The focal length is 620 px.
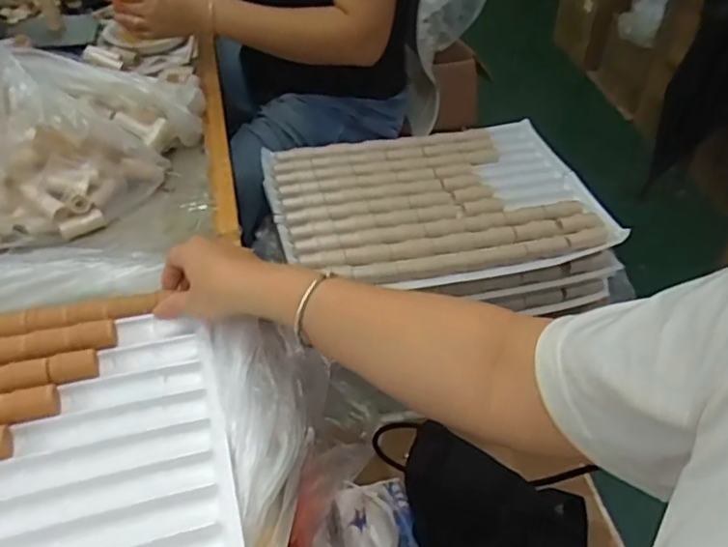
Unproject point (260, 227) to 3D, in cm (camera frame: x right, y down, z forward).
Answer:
(-17.1, -7.6, 102.1)

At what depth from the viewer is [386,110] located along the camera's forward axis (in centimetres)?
112.5

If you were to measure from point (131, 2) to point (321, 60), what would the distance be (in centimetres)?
28.2

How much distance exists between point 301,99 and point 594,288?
22.55 inches

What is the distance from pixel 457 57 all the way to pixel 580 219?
0.922 meters

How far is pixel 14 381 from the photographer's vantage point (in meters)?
0.483

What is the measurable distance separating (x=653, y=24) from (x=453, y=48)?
1.095m

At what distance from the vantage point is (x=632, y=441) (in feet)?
1.033

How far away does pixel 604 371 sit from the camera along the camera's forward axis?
1.031 ft

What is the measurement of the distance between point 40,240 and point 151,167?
0.150m

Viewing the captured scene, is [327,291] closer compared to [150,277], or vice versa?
[327,291]

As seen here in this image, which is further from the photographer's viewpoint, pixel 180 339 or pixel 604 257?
pixel 604 257

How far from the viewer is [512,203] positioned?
88.2cm

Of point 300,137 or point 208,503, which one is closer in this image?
point 208,503

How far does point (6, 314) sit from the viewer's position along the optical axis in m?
0.536

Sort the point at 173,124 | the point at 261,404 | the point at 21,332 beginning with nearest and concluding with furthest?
the point at 261,404
the point at 21,332
the point at 173,124

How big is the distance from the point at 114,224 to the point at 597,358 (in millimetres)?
560

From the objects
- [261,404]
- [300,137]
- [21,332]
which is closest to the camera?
[261,404]

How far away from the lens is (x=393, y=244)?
787mm

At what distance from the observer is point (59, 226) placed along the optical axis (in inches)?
26.24

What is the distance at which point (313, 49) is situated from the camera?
95.8 cm

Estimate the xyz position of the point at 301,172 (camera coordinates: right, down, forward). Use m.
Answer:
(-0.091, -0.147, 0.903)

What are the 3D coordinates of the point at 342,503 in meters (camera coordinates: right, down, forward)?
(-0.027, 0.282, 0.763)
